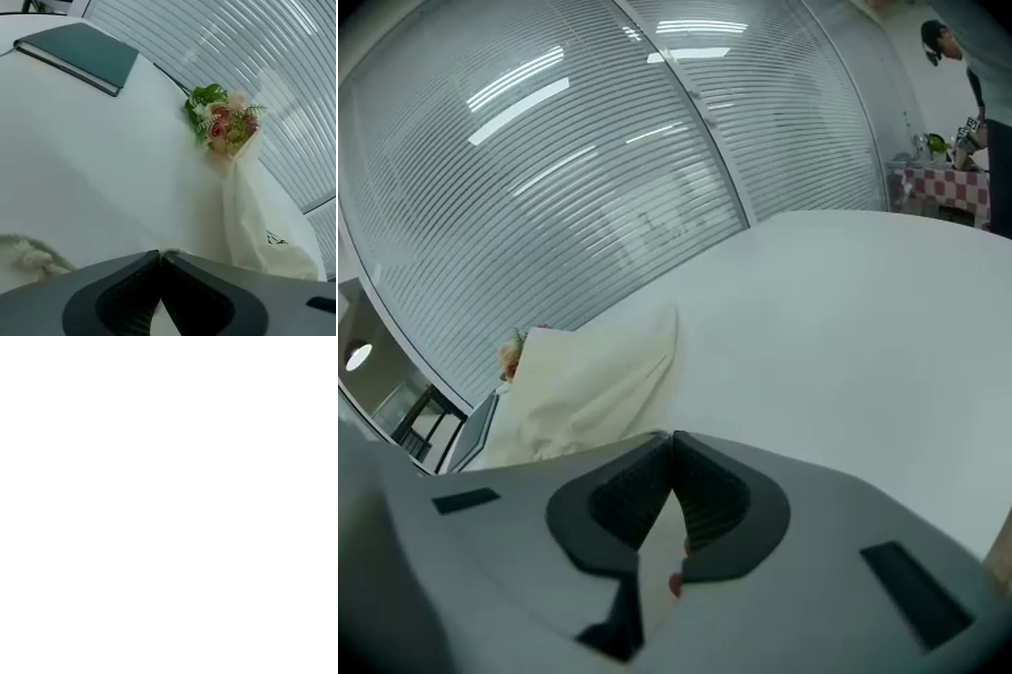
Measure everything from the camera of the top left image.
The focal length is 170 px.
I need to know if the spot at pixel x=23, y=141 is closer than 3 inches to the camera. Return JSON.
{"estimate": false}
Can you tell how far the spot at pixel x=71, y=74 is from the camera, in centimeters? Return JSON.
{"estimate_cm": 16.6}
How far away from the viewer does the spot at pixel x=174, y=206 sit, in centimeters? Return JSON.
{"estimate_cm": 15.5}
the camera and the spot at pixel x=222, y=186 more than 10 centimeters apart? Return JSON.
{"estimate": true}
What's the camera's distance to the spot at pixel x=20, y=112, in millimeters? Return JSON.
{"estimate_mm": 103}
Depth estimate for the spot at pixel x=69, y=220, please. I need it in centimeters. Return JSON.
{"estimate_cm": 9.0}
